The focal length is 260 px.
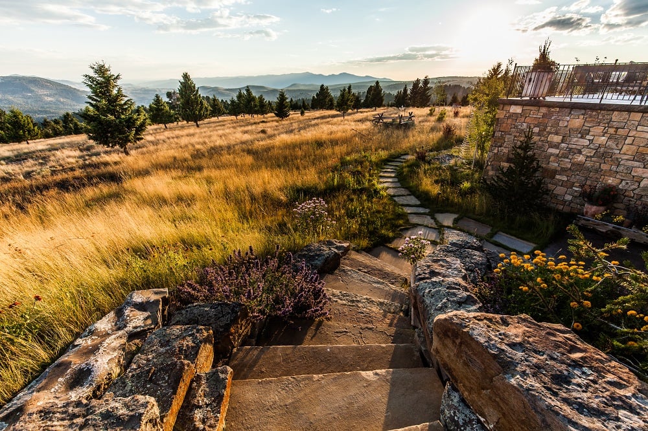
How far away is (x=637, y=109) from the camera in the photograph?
4.86 meters

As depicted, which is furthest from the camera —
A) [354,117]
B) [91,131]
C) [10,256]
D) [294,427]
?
[354,117]

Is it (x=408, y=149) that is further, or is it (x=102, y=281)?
(x=408, y=149)

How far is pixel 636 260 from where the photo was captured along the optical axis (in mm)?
4488

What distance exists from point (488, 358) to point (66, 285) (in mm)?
3685

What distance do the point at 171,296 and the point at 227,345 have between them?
100 centimetres

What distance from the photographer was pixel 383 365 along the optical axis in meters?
2.07

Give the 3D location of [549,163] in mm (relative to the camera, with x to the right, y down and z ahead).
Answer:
(5222, -1210, 6082)

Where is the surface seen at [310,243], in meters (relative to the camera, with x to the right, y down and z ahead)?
(-0.20, 0.42, 3.86)

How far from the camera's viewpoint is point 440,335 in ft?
5.40

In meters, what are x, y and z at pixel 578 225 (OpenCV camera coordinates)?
(5.32, 0.21, 5.48)

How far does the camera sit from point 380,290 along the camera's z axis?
3293 millimetres

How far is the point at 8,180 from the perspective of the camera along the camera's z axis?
1277 centimetres

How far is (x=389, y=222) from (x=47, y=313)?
196 inches

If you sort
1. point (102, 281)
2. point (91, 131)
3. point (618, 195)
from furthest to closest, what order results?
point (91, 131), point (618, 195), point (102, 281)

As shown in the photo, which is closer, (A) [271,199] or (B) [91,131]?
(A) [271,199]

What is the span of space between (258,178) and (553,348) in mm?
7002

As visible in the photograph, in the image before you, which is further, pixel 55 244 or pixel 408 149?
pixel 408 149

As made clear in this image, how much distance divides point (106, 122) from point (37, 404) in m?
17.4

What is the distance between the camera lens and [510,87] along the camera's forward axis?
23.6 ft

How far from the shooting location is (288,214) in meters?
5.63

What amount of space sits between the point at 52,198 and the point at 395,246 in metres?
9.28

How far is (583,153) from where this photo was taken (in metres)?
5.59
